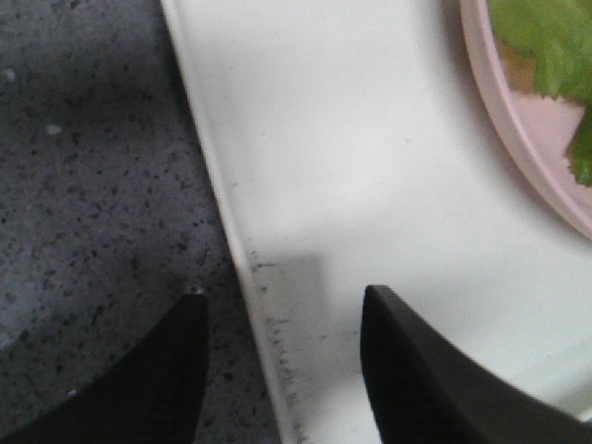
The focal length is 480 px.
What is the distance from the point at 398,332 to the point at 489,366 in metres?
0.09

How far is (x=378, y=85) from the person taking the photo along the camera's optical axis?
156 millimetres

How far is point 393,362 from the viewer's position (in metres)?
0.10

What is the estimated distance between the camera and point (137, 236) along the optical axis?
5.18 inches

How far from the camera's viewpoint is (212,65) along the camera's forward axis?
0.449 ft

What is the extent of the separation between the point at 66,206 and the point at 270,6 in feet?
0.27

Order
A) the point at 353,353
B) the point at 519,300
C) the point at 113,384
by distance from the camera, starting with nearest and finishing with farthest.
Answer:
the point at 113,384 < the point at 353,353 < the point at 519,300

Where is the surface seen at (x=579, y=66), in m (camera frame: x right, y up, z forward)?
(0.094, 0.052, 0.164)

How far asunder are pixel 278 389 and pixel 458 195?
86mm

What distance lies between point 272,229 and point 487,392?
8.0cm

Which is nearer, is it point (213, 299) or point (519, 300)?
point (213, 299)

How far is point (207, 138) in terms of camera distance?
130mm

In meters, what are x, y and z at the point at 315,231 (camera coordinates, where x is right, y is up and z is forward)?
(0.006, -0.003, 0.148)

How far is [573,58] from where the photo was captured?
0.534ft

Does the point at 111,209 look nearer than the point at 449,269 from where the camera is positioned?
Yes

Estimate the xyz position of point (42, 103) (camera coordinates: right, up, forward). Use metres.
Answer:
(-0.066, 0.031, 0.124)

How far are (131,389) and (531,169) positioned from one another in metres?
0.13

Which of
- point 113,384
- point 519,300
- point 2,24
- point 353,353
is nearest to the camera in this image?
point 113,384

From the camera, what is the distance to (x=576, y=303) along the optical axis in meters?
0.18

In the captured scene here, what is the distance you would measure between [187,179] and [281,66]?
0.147 ft

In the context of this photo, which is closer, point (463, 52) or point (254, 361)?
point (254, 361)

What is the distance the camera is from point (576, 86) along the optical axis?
167mm

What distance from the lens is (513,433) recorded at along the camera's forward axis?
6.5cm
